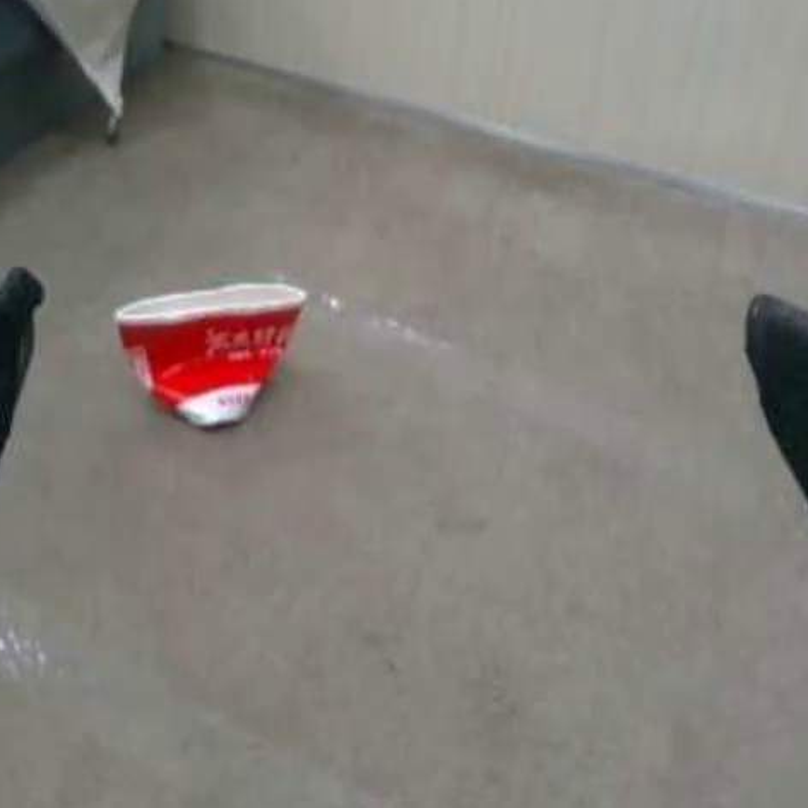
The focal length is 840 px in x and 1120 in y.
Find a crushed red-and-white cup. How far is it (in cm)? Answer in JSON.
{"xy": [211, 353], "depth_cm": 72.3}
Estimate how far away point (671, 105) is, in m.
1.08
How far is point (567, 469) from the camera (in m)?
0.72
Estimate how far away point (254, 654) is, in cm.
57.2
